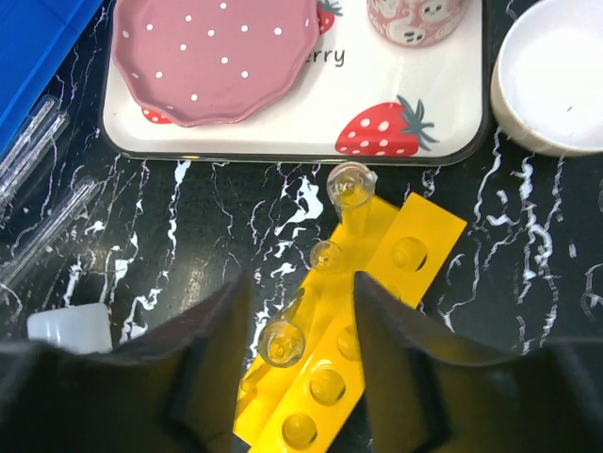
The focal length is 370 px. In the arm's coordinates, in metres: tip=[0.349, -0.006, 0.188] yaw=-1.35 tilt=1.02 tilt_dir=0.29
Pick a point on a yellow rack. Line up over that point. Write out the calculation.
Yellow rack: at (415, 256)
Spot straight below the gripper: (326, 282)
Error right in the image ≈ 0.060 m
Error up in the image ≈ 0.014 m
Image right, in the arm's axes = (cos(yaw), sin(yaw)) = (cos(-1.35), sin(-1.35)) = (0.219, -0.976)
Image up, in the arm's axes = (-sin(yaw), cos(yaw)) = (0.976, 0.219)
Move = error right × image right + error up × image up = 0.060 × (0.219, -0.976) + 0.014 × (0.976, 0.219) = (0.027, -0.055) m
Goal = tip + move = (0.349, -0.006) + (0.027, -0.055) = (0.376, -0.061) m
Distance to move = √(0.027² + (-0.055)²) = 0.061 m
Lined up to begin with (within 0.02 m)? 0.061 ≥ 0.02, so no
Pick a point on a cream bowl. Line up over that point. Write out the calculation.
Cream bowl: at (556, 76)
Spot straight below the gripper: (326, 282)
Error right in the image ≈ 0.195 m
Error up in the image ≈ 0.166 m
Image right, in the arm's axes = (cos(yaw), sin(yaw)) = (cos(-1.35), sin(-1.35)) = (0.219, -0.976)
Image up, in the arm's axes = (-sin(yaw), cos(yaw)) = (0.976, 0.219)
Move = error right × image right + error up × image up = 0.195 × (0.219, -0.976) + 0.166 × (0.976, 0.219) = (0.205, -0.154) m
Goal = tip + move = (0.349, -0.006) + (0.205, -0.154) = (0.554, -0.160) m
Distance to move = √(0.205² + (-0.154)²) = 0.256 m
Lined up to begin with (within 0.02 m)? 0.256 ≥ 0.02, so no
